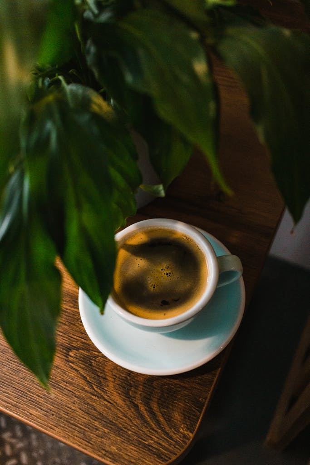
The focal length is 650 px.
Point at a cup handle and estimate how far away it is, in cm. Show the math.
Position in the image: (228, 269)
Endpoints: (223, 285), (233, 255)
Apparent size = √((233 - 223)² + (285 - 255)²) = 32 px
Actual size ≈ 2.6 cm
Distance from the camera = focal length × actual size / apparent size = 650 × 2.6 / 32 = 52.8 cm
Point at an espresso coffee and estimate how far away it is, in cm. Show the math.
Position in the image: (159, 273)
Endpoints: (112, 293), (204, 254)
Apparent size = √((204 - 112)² + (293 - 254)²) = 100 px
Actual size ≈ 8.3 cm
Distance from the camera = focal length × actual size / apparent size = 650 × 8.3 / 100 = 54.0 cm
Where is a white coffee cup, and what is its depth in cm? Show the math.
Position in the image: (214, 279)
Endpoints: (127, 321), (212, 248)
Apparent size = √((212 - 127)² + (321 - 248)²) = 112 px
Actual size ≈ 9.3 cm
Distance from the camera = focal length × actual size / apparent size = 650 × 9.3 / 112 = 54.0 cm
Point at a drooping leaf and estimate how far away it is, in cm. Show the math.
Position in the image: (84, 181)
Endpoints: (71, 84), (100, 306)
Apparent size = √((100 - 71)² + (306 - 84)²) = 224 px
Actual size ≈ 14.0 cm
Distance from the camera = focal length × actual size / apparent size = 650 × 14.0 / 224 = 40.6 cm
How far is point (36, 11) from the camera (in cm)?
37.9
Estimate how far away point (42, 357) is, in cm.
42.7
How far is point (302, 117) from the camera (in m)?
0.395
